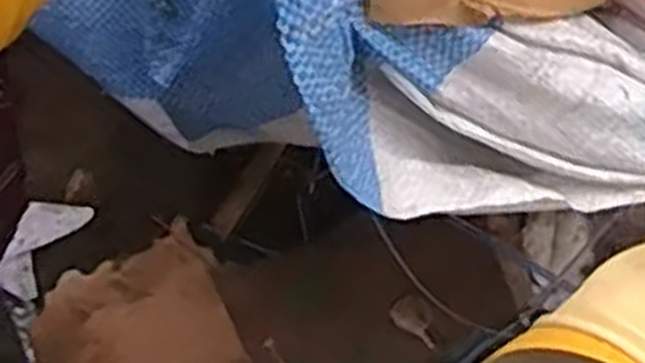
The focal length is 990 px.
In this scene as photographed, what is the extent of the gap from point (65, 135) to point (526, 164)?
398 millimetres

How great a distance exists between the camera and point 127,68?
63.6cm

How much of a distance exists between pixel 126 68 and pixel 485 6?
26.2 centimetres

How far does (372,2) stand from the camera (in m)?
0.46

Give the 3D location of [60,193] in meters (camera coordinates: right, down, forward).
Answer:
(-0.204, 0.010, 0.765)

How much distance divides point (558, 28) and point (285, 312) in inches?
13.04

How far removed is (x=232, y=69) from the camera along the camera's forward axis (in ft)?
1.79

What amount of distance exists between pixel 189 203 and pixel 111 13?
0.19 metres

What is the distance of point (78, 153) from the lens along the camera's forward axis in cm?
77.0

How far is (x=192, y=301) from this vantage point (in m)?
0.74

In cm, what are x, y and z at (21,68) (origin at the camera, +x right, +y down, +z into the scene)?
(-23.5, -8.8, 77.0)

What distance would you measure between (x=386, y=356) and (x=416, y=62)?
0.32 m

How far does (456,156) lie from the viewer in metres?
0.52

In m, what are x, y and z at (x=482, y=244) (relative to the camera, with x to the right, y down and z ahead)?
(0.121, 0.048, 0.751)

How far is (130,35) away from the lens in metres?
0.63

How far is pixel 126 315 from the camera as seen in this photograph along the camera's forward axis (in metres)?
0.74

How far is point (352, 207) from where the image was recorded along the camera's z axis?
0.76 m

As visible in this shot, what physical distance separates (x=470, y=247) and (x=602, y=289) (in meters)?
0.30
